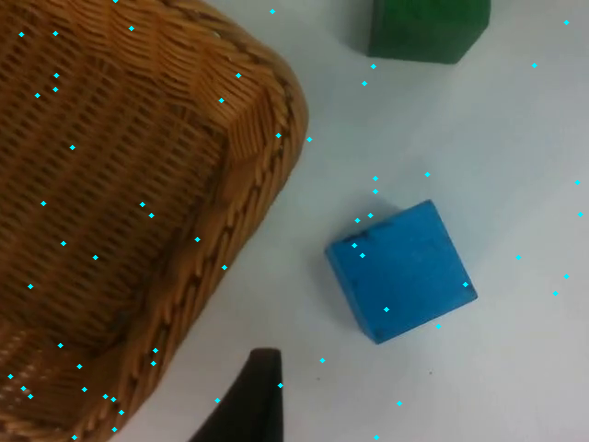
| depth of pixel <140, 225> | 11.3 in. |
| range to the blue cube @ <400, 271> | 9.8 in. |
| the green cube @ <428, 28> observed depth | 10.5 in. |
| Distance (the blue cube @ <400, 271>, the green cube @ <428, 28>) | 4.5 in. |
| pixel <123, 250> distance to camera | 11.2 in. |
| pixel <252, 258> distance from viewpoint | 11.7 in. |
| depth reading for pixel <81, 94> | 11.5 in. |
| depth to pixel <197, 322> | 11.6 in. |
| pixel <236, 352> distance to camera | 11.5 in. |
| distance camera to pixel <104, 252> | 11.2 in. |
